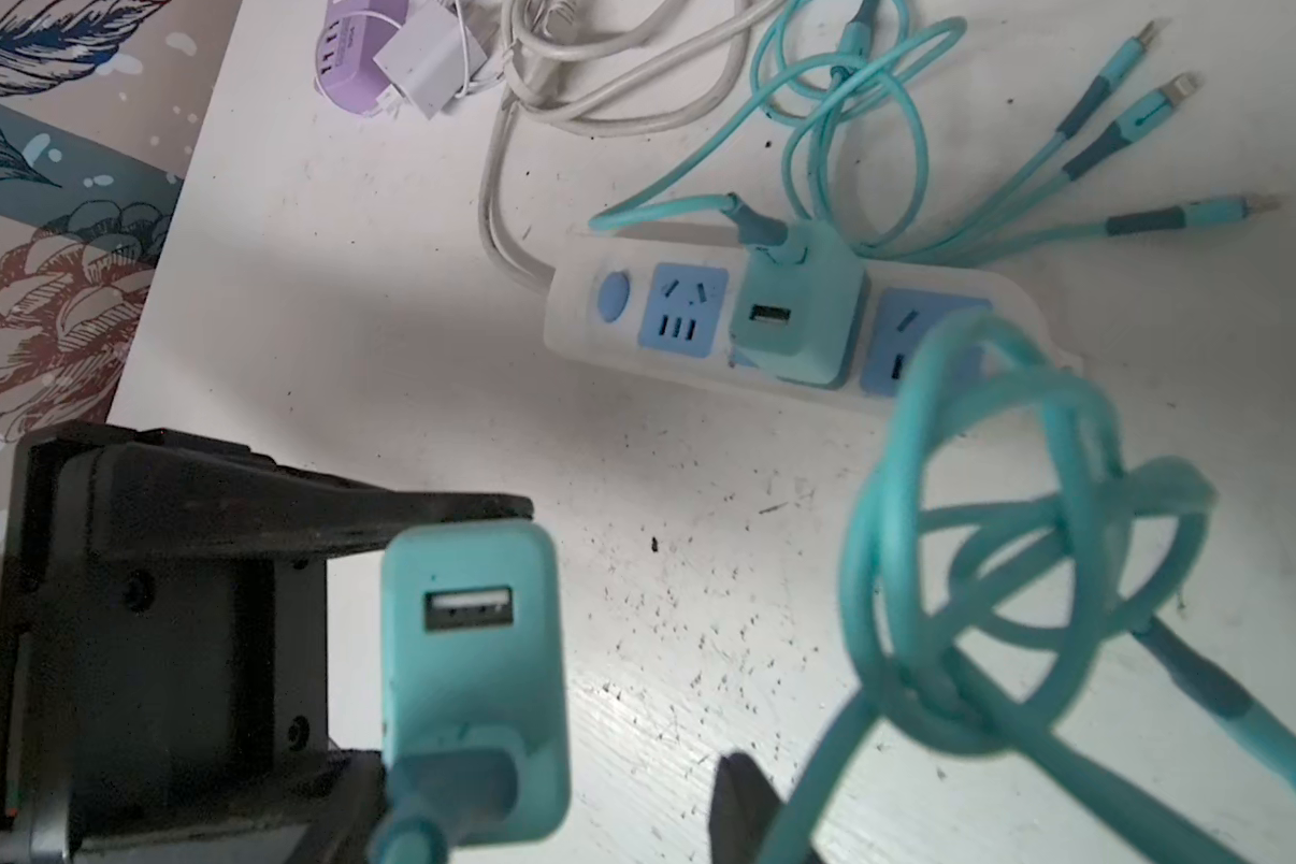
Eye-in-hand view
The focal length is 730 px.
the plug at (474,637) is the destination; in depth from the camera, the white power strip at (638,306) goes closer
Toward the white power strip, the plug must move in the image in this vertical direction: up.
